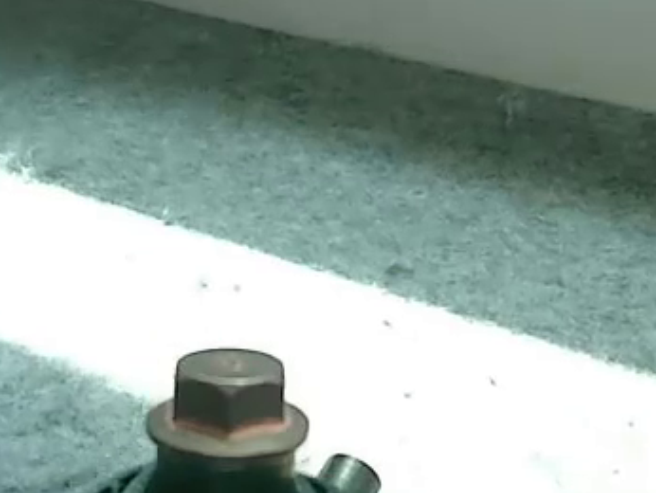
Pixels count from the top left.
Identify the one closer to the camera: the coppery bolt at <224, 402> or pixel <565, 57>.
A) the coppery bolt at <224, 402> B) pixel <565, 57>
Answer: A) the coppery bolt at <224, 402>
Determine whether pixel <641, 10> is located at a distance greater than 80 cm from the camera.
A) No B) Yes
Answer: A) No
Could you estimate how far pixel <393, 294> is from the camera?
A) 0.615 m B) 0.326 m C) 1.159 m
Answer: B) 0.326 m
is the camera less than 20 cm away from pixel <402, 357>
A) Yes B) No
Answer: B) No
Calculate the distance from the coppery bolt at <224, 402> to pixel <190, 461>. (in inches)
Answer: 0.3 in.
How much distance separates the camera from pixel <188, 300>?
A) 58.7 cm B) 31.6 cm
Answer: B) 31.6 cm
